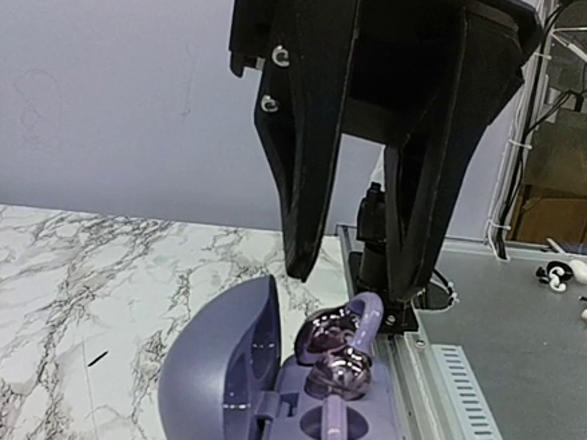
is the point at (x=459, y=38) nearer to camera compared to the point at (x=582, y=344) Yes.
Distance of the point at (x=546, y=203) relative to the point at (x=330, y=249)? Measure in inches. 93.4 inches.
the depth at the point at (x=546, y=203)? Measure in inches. 99.0 inches.
